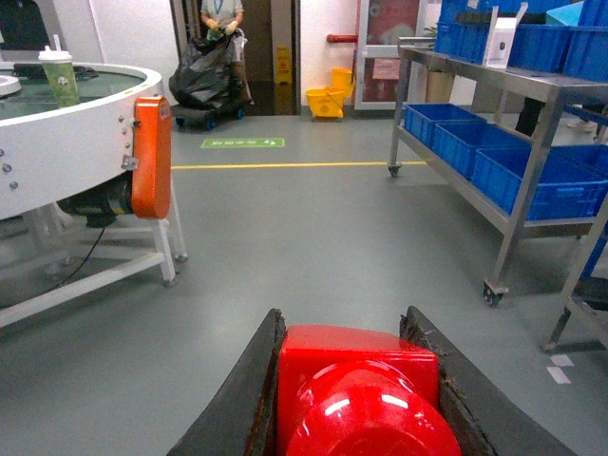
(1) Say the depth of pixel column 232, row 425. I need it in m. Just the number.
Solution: 0.06
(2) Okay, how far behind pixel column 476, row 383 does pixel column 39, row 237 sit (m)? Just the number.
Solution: 1.62
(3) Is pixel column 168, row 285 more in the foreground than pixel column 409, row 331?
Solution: no
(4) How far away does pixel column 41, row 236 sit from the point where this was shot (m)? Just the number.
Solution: 1.69
